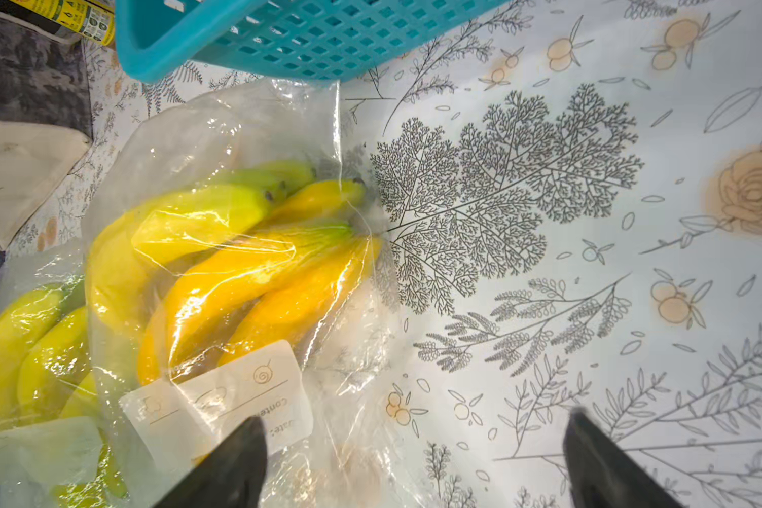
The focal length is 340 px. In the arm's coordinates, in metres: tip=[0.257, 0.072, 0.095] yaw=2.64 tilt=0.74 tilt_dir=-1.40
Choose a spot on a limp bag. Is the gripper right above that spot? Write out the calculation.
Limp bag: pixel (241, 320)
Going straight down, the gripper lands at: (497, 364)
Offset right in the picture ≈ -0.119 m
Offset up in the picture ≈ 0.018 m
Picture right, in the arm's axes = (cos(yaw), sin(yaw)) = (cos(2.64), sin(2.64)) = (-0.877, 0.481)
Picture up, in the arm's axes = (-sin(yaw), cos(yaw)) = (-0.481, -0.877)
Move = offset right * picture right + offset up * picture up = -0.119 * (-0.877, 0.481) + 0.018 * (-0.481, -0.877) = (0.096, -0.073) m
New position = tip + move = (0.257, 0.072) + (0.096, -0.073) = (0.353, -0.001) m
Length of the move = sqrt(0.096^2 + (-0.073)^2) = 0.121 m
Lined up (within 0.02 m)? 0.121 >= 0.02, so no
